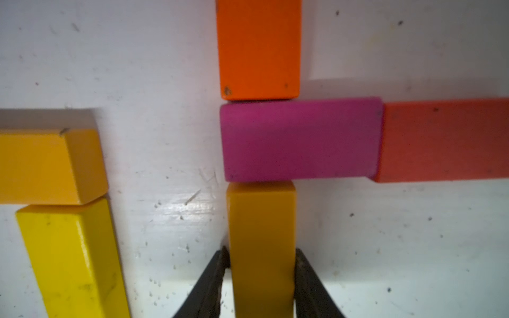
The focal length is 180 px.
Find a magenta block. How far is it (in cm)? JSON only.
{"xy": [300, 140], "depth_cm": 6.8}
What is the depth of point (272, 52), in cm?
6.2
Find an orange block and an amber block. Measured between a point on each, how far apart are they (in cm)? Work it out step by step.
Orange block: pixel (258, 49), depth ≈ 6.2 cm
Amber block: pixel (262, 219), depth ≈ 7.4 cm
Offset in the image plane ≈ 5.9 cm
Depth offset = 7.4 − 6.2 = 1.2 cm
Total distance = √(offset in the image plane² + depth offset²) = √(5.9² + 1.2²) = 6.0 cm
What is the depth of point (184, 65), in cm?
7.5
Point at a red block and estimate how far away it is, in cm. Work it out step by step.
Position in the image: (446, 140)
Edges: (439, 100), (442, 180)
Apparent size = √((442 − 439)² + (180 − 100)²) = 80 px
Real size ≈ 2.9 cm
Depth = focal length × real size ÷ apparent size = 180 × 2.9 ÷ 80 = 6.5 cm
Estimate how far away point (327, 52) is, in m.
0.073
